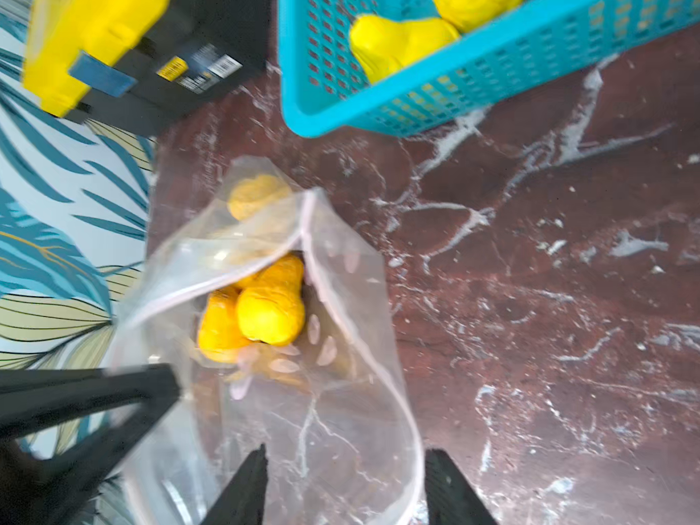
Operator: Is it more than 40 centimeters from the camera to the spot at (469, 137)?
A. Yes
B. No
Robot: B
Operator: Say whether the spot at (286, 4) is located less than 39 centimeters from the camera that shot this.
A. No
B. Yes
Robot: B
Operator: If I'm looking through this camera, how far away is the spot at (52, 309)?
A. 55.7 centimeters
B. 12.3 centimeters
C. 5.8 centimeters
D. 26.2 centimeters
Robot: A
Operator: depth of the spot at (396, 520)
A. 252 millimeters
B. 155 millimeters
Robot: A
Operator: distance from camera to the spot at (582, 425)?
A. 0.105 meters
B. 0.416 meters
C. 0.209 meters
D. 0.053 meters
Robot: C
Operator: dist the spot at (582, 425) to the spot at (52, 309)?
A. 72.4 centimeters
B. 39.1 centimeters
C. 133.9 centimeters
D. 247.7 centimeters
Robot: A
